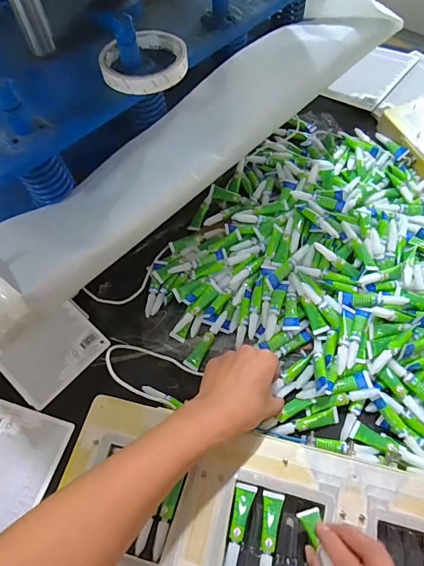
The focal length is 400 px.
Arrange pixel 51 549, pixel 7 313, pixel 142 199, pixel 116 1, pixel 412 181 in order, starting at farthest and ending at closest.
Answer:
pixel 412 181, pixel 116 1, pixel 142 199, pixel 7 313, pixel 51 549

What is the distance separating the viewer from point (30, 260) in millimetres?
385

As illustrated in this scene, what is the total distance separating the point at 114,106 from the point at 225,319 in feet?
0.895

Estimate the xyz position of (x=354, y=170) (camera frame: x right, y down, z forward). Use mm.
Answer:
(219, -173, 611)

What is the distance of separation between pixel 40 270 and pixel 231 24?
354 millimetres

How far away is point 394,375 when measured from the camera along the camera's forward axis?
17.66 inches

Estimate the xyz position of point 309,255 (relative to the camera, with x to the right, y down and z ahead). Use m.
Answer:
(0.127, -0.036, 0.517)

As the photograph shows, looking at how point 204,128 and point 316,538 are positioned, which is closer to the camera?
point 316,538

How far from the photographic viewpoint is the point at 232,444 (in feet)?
1.337

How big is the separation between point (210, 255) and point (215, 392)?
0.735ft

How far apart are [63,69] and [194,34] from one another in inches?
6.14

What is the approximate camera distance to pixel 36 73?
1.425ft

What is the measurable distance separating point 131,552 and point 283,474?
0.534 ft

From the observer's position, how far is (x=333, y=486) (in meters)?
0.385

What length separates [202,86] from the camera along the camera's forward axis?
449 mm

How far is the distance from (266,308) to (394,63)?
0.573 m

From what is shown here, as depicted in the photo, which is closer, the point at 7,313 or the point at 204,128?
the point at 7,313

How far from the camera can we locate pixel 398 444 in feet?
1.390

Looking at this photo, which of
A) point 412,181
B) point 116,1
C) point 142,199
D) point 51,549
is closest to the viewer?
point 51,549

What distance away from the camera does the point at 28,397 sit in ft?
1.574

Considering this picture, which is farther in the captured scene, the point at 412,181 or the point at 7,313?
the point at 412,181

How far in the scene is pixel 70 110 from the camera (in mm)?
403

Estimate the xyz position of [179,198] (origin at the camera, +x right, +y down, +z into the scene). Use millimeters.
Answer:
(-37, -95, 445)
